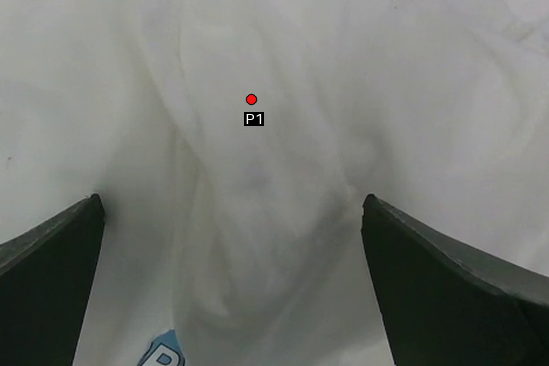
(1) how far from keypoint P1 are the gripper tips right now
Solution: 0.04 m
